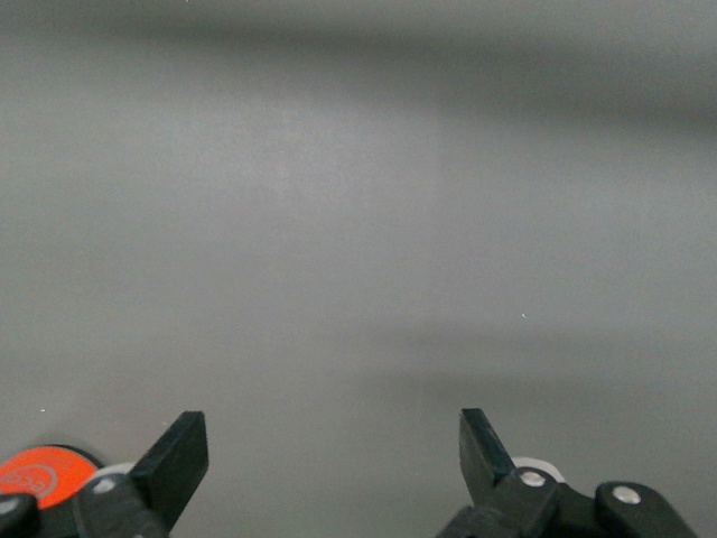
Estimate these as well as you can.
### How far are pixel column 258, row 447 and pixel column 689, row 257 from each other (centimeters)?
67.6

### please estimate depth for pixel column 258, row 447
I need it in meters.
0.650

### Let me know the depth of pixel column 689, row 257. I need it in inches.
23.5

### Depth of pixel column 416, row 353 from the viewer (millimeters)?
623

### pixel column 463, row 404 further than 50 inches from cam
No

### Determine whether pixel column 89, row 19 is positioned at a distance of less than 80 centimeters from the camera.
Yes

